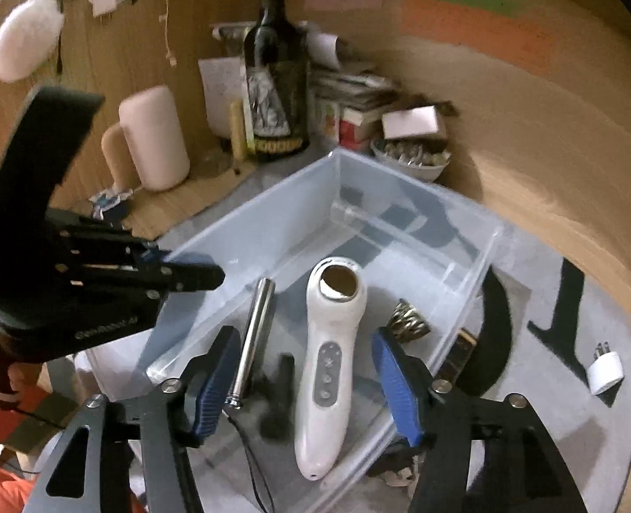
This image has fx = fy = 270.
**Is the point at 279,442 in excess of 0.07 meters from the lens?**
yes

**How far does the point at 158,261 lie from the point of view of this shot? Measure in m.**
~0.153 meters

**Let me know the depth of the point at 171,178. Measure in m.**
~0.355 meters

